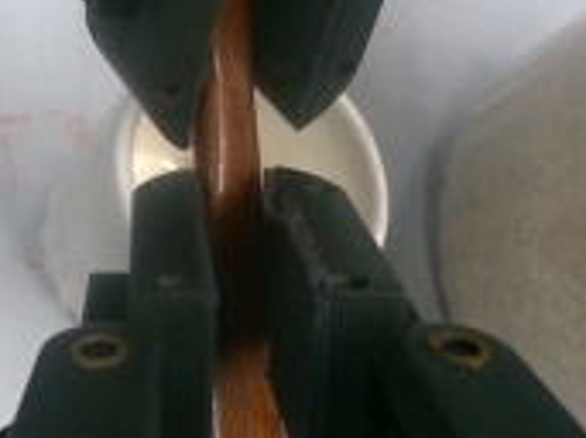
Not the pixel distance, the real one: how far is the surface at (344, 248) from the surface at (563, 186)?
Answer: They're about 14.0 centimeters apart.
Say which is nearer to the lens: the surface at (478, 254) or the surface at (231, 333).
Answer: The surface at (231, 333), it seems.
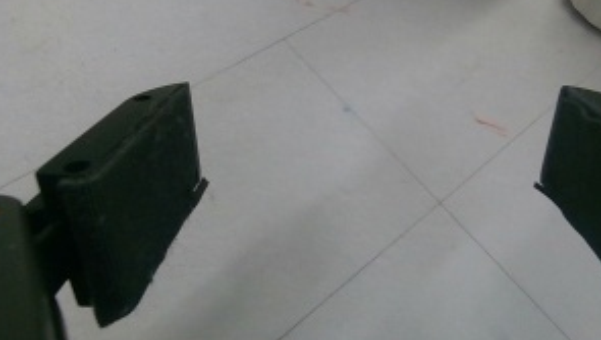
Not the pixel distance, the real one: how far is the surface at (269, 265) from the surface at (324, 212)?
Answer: They're about 2.5 centimeters apart.
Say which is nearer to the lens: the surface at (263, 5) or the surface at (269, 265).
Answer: The surface at (269, 265), it seems.
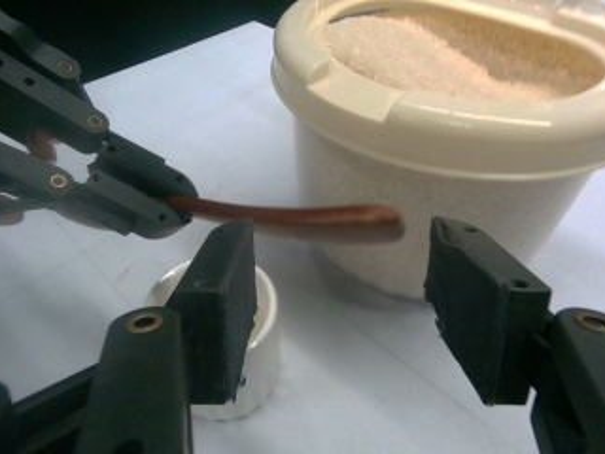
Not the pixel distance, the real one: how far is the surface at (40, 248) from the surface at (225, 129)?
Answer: They're about 20.0 centimeters apart.
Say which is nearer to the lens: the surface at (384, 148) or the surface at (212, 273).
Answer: The surface at (212, 273), it seems.
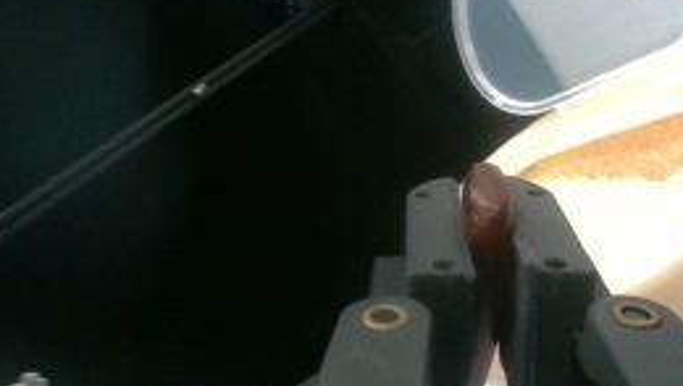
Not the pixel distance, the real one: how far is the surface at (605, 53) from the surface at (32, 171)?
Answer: They're about 106.8 centimeters apart.
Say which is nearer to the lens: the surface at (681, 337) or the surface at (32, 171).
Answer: The surface at (681, 337), it seems.
